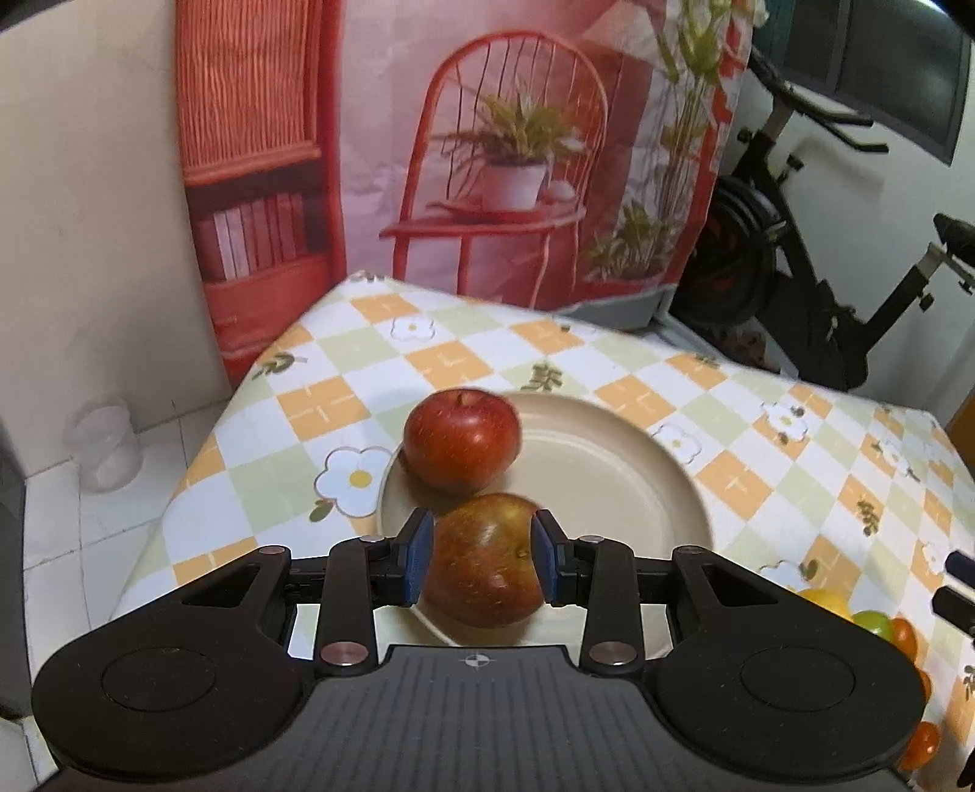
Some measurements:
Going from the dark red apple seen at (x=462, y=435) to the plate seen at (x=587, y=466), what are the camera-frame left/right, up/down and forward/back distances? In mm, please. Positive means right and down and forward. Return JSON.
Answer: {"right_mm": 81, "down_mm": 24, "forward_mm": 63}
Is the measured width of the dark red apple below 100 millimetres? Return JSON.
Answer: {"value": true}
